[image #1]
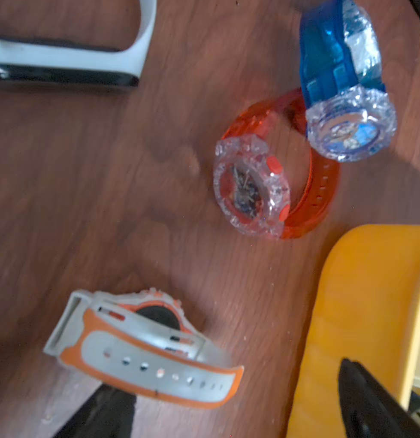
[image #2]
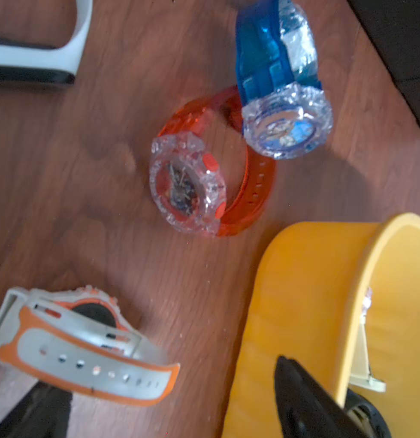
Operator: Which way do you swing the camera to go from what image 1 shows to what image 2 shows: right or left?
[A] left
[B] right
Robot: B
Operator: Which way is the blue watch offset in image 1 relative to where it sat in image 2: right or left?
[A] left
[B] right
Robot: B
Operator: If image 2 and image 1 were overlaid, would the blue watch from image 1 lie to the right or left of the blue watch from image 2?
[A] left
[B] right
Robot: B
